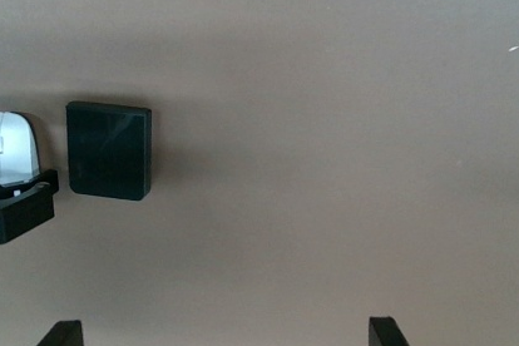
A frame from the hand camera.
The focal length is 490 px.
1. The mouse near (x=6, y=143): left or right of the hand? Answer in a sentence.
Relative to the gripper, the mouse near (x=6, y=143) is on the left.
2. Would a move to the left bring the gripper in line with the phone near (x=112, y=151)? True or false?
True
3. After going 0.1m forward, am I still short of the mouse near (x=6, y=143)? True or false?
True
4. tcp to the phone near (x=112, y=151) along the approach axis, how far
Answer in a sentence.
The forward offset of the phone near (x=112, y=151) from the gripper's fingertips along the approach axis is 26.0cm.
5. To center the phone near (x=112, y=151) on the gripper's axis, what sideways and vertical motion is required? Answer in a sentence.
It's 11.3cm to the left and 3.0cm up in the gripper's frame.
